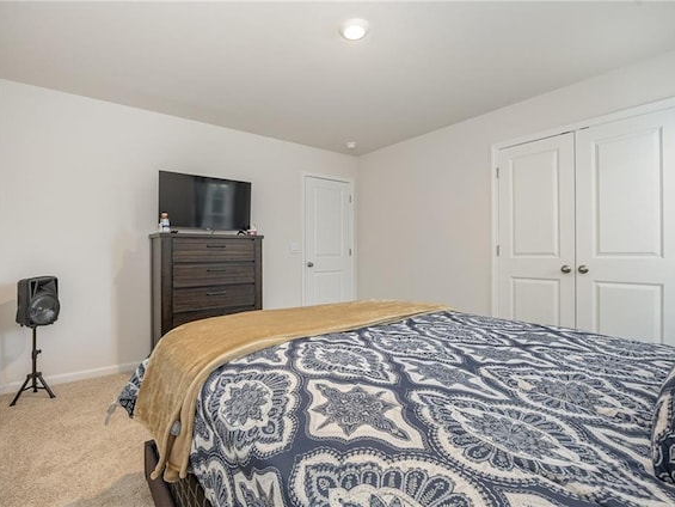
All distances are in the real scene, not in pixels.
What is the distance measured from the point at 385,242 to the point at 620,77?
103 inches

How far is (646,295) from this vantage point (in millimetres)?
2617

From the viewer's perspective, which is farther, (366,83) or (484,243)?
(484,243)

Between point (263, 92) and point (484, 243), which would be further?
point (484, 243)

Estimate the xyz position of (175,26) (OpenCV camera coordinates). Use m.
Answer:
(-0.97, -1.35, 2.03)

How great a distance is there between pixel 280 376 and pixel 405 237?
3463 millimetres

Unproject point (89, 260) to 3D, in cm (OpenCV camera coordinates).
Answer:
(-215, 6, 292)

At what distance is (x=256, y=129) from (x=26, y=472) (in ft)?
10.8

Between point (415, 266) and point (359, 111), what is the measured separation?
6.02ft

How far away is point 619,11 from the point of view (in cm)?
206

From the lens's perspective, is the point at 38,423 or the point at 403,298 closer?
the point at 38,423

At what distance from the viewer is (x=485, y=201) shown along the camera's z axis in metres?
3.51

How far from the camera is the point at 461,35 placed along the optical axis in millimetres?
2217

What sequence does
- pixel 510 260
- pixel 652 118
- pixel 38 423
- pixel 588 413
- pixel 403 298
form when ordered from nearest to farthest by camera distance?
pixel 588 413 < pixel 38 423 < pixel 652 118 < pixel 510 260 < pixel 403 298

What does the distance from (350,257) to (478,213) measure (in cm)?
184

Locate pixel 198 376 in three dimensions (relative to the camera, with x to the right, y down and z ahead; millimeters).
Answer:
(-424, 373, 1044)

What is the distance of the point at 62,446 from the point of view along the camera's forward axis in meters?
1.87

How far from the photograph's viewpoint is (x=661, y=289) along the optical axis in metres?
2.56

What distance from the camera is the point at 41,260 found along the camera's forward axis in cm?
271

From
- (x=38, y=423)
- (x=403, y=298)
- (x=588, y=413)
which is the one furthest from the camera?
(x=403, y=298)

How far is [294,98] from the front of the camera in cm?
301

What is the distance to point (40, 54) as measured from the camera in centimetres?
228

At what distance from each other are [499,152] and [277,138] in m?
2.37
